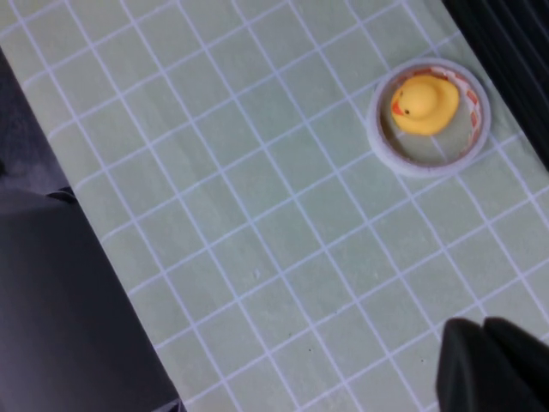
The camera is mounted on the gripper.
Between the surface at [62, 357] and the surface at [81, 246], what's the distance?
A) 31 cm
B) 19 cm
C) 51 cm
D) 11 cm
B) 19 cm

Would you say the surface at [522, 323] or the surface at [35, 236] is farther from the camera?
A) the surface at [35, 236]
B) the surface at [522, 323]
A) the surface at [35, 236]

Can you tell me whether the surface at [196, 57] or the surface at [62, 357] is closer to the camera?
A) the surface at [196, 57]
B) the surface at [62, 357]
A) the surface at [196, 57]

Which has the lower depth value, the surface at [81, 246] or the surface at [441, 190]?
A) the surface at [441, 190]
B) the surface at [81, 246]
A) the surface at [441, 190]

